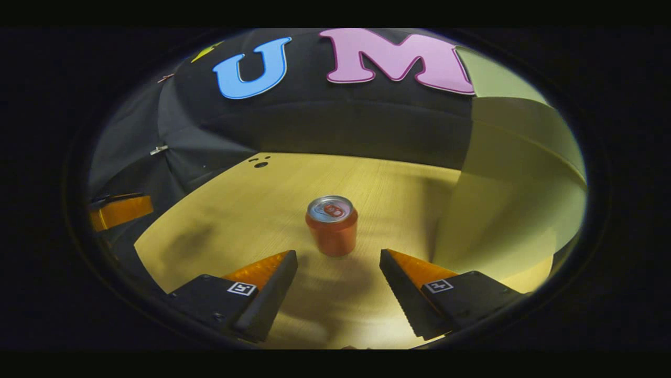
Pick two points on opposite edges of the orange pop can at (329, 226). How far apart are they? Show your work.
Actual span ≈ 6.3 cm
Opposite edges: (308, 226), (356, 226)
Span in the image = 356 − 308 = 48 px
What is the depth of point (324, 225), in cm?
19.9
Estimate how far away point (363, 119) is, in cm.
44.0
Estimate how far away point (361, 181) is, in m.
0.469
